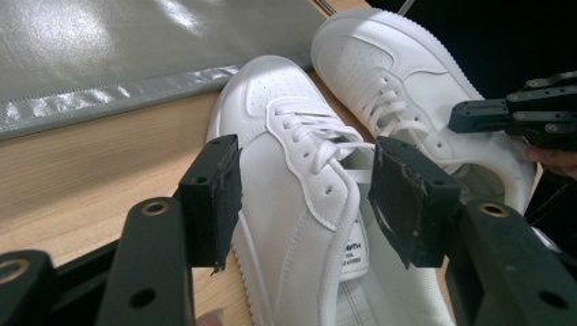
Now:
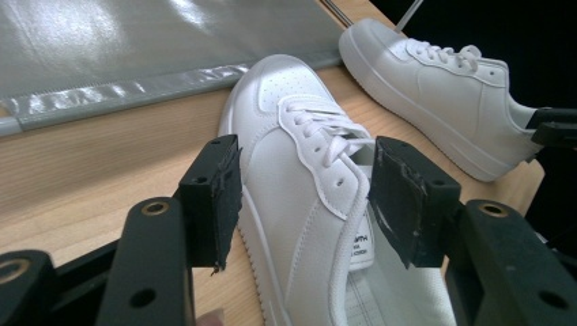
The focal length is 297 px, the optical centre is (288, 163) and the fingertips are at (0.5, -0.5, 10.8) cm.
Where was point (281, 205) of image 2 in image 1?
[269, 214]
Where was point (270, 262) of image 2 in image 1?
[259, 274]
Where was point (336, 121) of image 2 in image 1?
[327, 124]
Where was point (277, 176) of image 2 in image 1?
[265, 183]
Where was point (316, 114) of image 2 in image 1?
[306, 117]
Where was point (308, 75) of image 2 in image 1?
[298, 76]
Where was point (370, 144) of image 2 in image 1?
[362, 147]
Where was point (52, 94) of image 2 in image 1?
[30, 101]
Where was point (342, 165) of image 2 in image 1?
[331, 171]
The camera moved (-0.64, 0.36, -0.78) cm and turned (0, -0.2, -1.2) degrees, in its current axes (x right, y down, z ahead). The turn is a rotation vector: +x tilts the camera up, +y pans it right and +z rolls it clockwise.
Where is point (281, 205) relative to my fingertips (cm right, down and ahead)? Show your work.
Match in image 1: (269, 214)
Lens distortion: small
Without the rotation = (269, 214) rotated by (0, 0.2, 1.2) degrees = (269, 214)
Parallax in x = 269 − 281 = -12 px
Pixels from centre = 269 − 288 = -19 px
Depth = (focal length × move right − pixels from centre × move ahead) / parallax = (297 × (-0.64) − (-19) × (-0.78)) / (-12) = (-190.08 − 14.82) / (-12) = -204.9 / (-12) = 17.1 cm
Right of the camera = (x − centre x) × depth / focal length = (281 − 288) × 17.1 / 297 = -0.4 cm
Down from the camera = (y − centre y) × depth / focal length = (205 − 163) × 17.1 / 297 = 2.4 cm
From the fingertips = (right, down, depth) − fingertips = (-0.4, 2.4, 17.1) − (0.5, -0.5, 10.8) = (-0.9, 2.9, 6.3) cm
Between the fingers? no
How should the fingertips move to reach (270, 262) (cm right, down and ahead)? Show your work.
Match in image 1: (259, 274)
Lens distortion: small
Without the rotation = (259, 274) rotated by (0, 0.2, 1.2) degrees = (258, 273)
Parallax in x = 258 − 270 = -12 px
Pixels from centre = 258 − 288 = -30 px
Depth = (focal length × move right − pixels from centre × move ahead) / parallax = (297 × (-0.64) − (-30) × (-0.78)) / (-12) = (-190.08 − 23.4) / (-12) = -213.48 / (-12) = 17.8 cm
Right of the camera = (x − centre x) × depth / focal length = (270 − 288) × 17.8 / 297 = -1.1 cm
Down from the camera = (y − centre y) × depth / focal length = (262 − 163) × 17.8 / 297 = 5.9 cm
From the fingertips = (right, down, depth) − fingertips = (-1.1, 5.9, 17.8) − (0.5, -0.5, 10.8) = (-1.6, 6.4, 7.0) cm
Between the fingers? no
